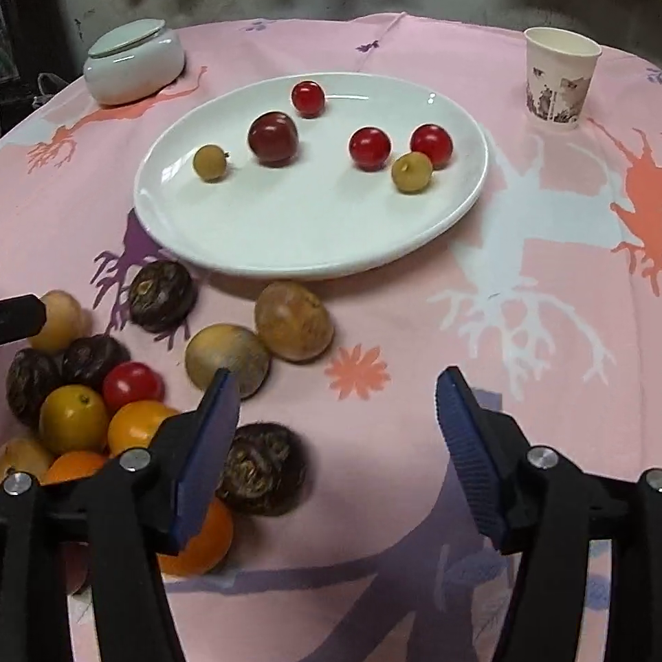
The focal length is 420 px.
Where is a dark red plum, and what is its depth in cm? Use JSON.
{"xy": [274, 138], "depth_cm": 29.8}
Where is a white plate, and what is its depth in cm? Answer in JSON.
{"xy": [311, 247], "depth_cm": 25.9}
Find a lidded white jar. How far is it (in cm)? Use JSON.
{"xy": [133, 60], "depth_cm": 42.2}
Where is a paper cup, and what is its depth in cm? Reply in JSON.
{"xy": [557, 80], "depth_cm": 29.9}
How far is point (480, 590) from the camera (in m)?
0.129
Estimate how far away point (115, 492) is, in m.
0.063
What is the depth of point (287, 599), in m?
0.134
